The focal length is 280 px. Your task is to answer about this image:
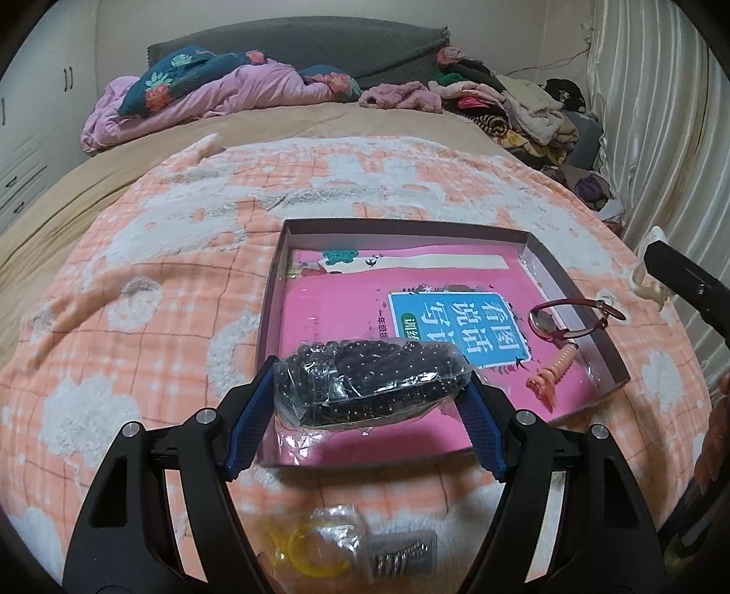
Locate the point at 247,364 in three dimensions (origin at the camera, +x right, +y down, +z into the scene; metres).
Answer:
(-0.088, 0.056, 0.194)

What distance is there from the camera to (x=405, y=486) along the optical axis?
5.62 inches

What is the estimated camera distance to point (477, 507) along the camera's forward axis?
0.439 ft

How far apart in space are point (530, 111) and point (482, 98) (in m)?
0.31

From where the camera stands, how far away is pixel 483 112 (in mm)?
1230

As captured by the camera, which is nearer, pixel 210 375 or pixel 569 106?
pixel 210 375

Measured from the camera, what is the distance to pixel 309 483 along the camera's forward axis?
139mm

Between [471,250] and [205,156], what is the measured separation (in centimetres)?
58.6

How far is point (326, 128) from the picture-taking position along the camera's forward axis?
28.95 inches

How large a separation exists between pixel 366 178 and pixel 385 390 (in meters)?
0.43

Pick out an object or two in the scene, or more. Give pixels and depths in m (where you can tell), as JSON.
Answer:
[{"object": "spring clip", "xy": [401, 558]}, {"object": "shallow box", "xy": [409, 223], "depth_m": 0.294}, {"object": "red wristwatch", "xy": [570, 315], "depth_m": 0.246}, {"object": "bag", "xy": [320, 548]}]

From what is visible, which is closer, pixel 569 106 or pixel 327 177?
pixel 327 177

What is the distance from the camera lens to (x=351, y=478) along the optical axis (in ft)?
0.47

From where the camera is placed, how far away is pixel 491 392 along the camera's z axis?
0.286 feet

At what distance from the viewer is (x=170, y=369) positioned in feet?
0.59

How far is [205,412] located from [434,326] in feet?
0.64

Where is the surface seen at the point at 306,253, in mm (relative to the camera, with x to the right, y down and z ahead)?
(-60, -39, 287)

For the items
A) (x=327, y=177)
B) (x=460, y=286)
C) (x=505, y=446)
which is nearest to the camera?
(x=505, y=446)
